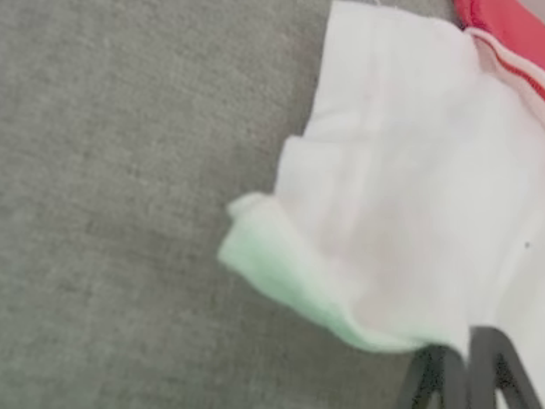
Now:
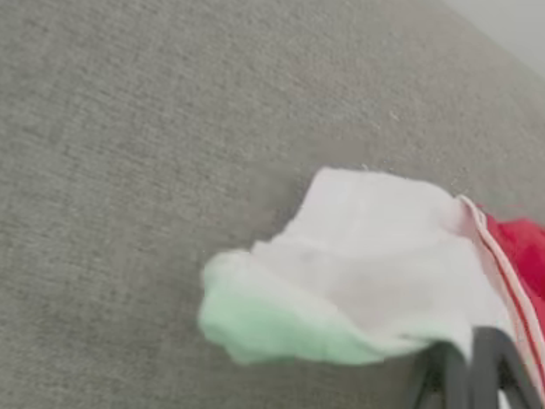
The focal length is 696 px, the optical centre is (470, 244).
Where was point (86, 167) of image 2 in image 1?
out of view
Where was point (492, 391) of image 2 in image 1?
on the gripper
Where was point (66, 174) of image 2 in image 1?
out of view
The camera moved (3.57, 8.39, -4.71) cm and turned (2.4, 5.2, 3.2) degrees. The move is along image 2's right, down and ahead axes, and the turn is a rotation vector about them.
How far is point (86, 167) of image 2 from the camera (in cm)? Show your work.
Same point in image 1: out of view, so can't triangulate
Depth ~ 16.9 cm
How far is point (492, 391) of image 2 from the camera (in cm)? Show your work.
Same point in image 1: it moves with the camera, so can't triangulate
Depth ~ 8.9 cm
